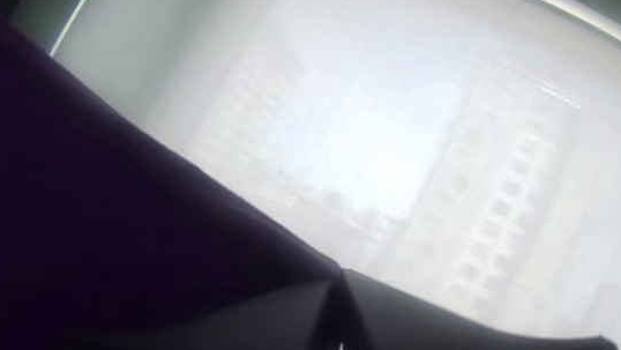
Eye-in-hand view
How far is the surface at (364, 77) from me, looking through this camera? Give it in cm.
Close to 50.7 centimetres.
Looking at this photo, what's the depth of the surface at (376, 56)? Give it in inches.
Roughly 20.0 inches from the viewpoint.
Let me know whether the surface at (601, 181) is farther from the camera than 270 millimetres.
yes
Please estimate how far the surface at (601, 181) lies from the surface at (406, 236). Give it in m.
Straight line: 0.277 metres.
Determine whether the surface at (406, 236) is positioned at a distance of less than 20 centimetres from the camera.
no
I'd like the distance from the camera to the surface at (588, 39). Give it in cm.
Roughly 44.9 centimetres.
